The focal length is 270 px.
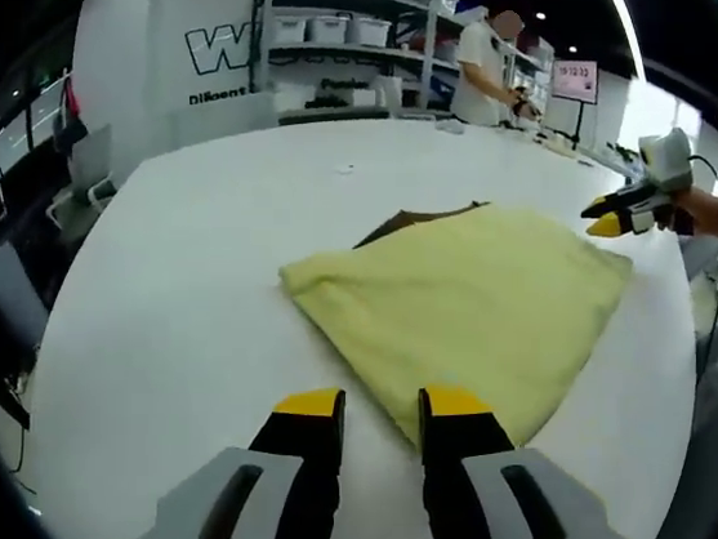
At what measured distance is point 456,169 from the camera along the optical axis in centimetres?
47.6

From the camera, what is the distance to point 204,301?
0.192 metres

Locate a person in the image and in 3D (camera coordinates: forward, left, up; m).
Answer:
(486,70), at (1.080, -0.669, 1.095)

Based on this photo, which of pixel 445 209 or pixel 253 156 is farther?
pixel 253 156

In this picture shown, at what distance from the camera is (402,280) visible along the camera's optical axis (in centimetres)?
20.7

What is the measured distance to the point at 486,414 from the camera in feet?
0.258

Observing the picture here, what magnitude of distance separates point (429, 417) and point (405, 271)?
0.144 metres

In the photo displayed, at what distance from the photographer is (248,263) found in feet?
0.757

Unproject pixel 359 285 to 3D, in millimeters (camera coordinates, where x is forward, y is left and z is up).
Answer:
(199, 0, -12)

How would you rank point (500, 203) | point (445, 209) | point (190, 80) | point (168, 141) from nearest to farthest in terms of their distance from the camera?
1. point (445, 209)
2. point (500, 203)
3. point (168, 141)
4. point (190, 80)

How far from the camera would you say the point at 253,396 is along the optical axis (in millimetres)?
135

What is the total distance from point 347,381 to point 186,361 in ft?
0.354

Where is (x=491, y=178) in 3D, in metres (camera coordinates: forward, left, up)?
(0.456, -0.249, 0.174)

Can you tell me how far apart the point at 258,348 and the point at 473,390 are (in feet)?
0.429

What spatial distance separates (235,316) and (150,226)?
0.242 m

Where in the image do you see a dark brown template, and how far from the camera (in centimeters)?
(406, 222), 28.5 centimeters

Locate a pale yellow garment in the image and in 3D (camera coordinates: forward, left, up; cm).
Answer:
(464, 301), at (18.8, -7.6, -2.3)

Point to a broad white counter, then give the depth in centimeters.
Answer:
(170, 255), 23.8 centimeters

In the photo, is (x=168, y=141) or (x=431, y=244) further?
(x=168, y=141)

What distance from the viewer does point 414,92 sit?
252.3 cm

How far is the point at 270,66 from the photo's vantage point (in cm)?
188.1
